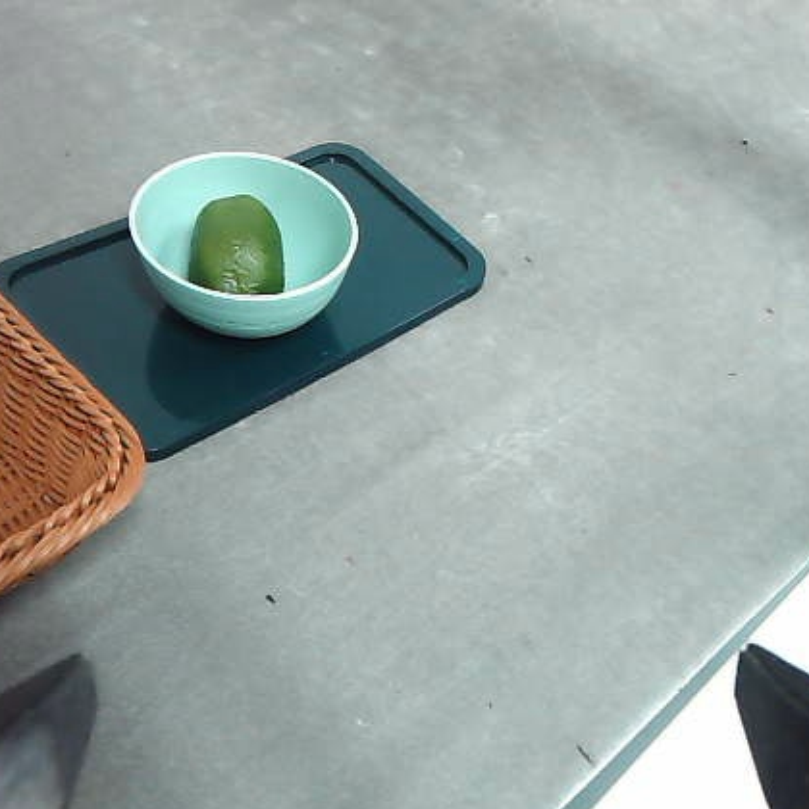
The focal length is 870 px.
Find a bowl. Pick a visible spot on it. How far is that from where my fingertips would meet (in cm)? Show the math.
Where the fingertips would meet: at (426, 673), depth ≈ 12.3 cm
Bowl: at (247, 316), depth ≈ 46.7 cm
Ahead = object depth - fingertip depth = 46.7 - 12.3 = 34.4 cm
Right of the fingertips ≈ -9.3 cm
Down from the fingertips ≈ -10.8 cm
Straight-line distance = √(ahead² + right² + down²) = √(34.4² + (-9.3)² + (-10.8)²) = 37.2 cm
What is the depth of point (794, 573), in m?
0.469
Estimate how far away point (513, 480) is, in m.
0.477
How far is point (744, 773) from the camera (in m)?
0.402
